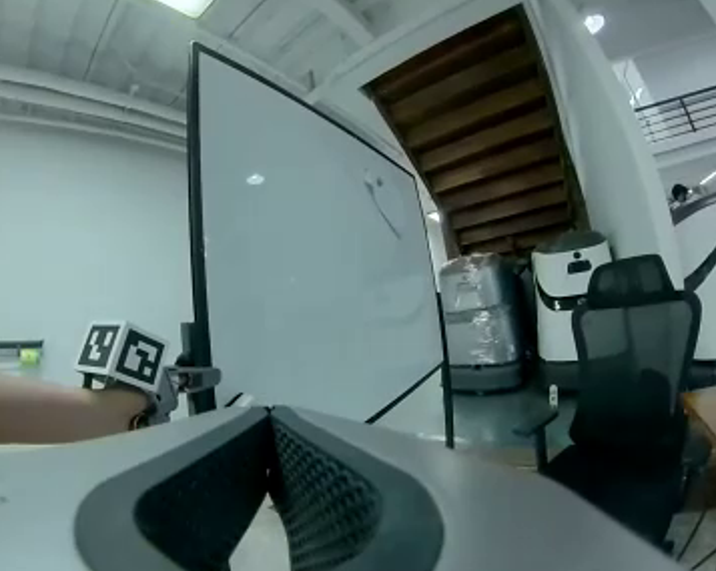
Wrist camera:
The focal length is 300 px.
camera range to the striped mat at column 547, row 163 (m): Can't see any striped mat
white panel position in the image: column 307, row 273
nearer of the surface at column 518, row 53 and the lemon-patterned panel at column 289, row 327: Not in frame
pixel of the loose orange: Not in this picture
